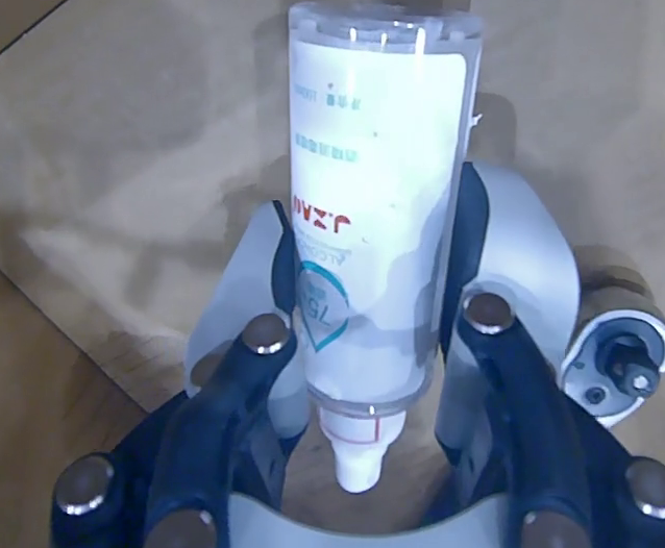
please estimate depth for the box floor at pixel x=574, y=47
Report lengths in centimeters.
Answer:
roughly 11.8 cm
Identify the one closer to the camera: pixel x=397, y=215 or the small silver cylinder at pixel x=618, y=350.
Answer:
pixel x=397, y=215
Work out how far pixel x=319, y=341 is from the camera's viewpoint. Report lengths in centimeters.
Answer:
roughly 11.7 cm
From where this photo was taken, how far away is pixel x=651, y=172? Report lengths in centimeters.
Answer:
roughly 13.5 cm
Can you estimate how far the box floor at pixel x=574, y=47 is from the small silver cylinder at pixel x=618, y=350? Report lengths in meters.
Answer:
roughly 0.089 m
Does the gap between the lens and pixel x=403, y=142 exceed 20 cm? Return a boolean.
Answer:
false
